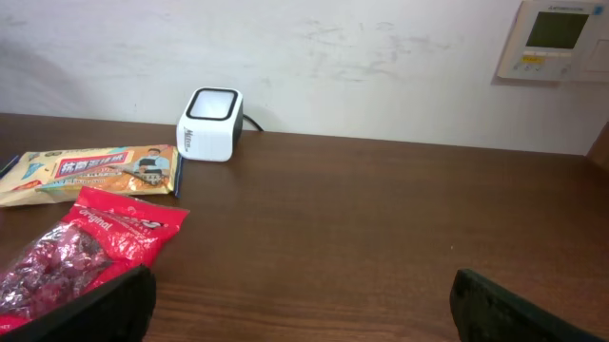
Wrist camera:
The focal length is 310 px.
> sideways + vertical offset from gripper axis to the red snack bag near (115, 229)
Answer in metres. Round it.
0.17 m to the left and 0.10 m down
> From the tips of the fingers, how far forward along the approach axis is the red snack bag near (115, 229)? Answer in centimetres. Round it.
16 cm
